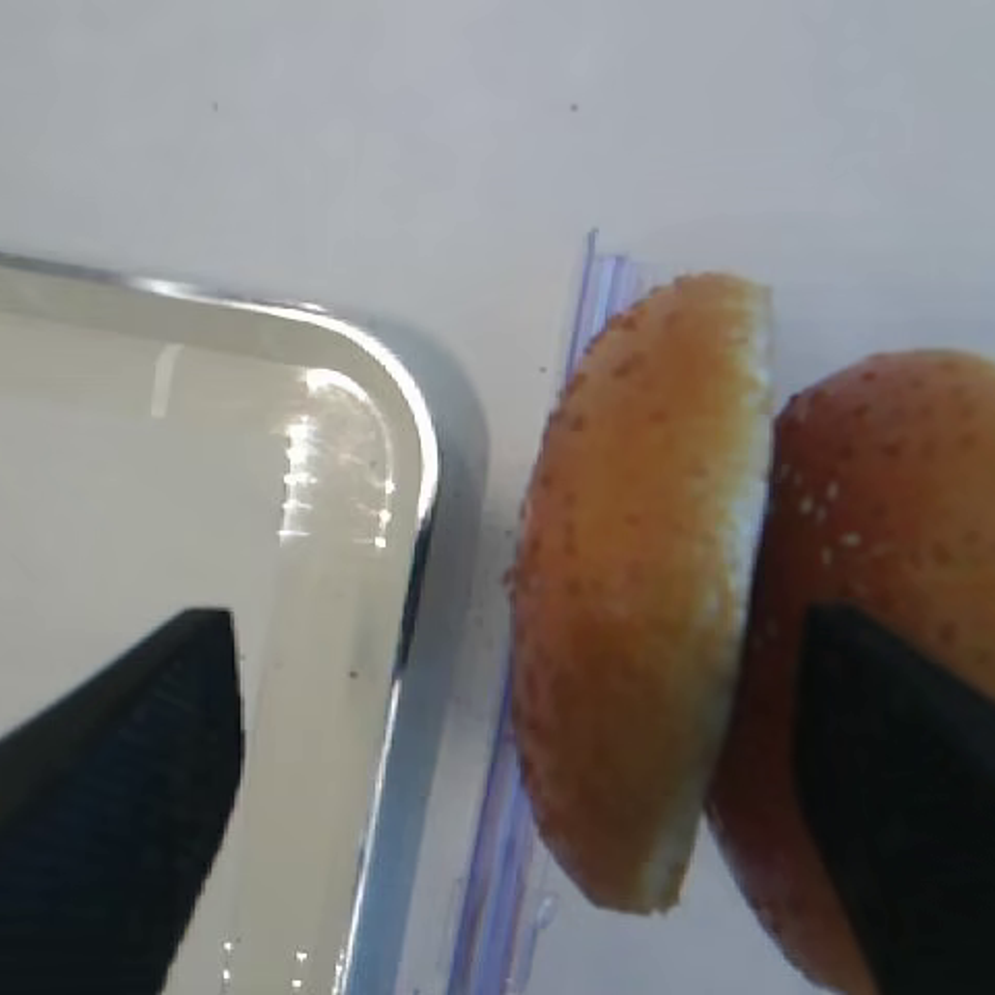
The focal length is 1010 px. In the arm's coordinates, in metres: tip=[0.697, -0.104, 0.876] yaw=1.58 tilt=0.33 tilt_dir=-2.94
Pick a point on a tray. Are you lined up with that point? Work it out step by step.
Tray: at (94, 455)
Spot straight below the gripper: (518, 672)
Offset right in the image ~ -0.092 m
Offset up in the image ~ 0.021 m
Image right, in the arm's axes = (cos(yaw), sin(yaw)) = (cos(1.58), sin(1.58)) = (-0.009, 1.000)
Image up, in the arm's axes = (-sin(yaw), cos(yaw)) = (-1.000, -0.009)
Move = offset right * image right + offset up * image up = -0.092 * (-0.009, 1.000) + 0.021 * (-1.000, -0.009) = (-0.020, -0.092) m
Goal = tip + move = (0.697, -0.104) + (-0.020, -0.092) = (0.677, -0.196) m
Length of the move = sqrt((-0.020)**2 + (-0.092)**2) = 0.094 m
Lined up (within 0.02 m)? 0.094 >= 0.02, so no
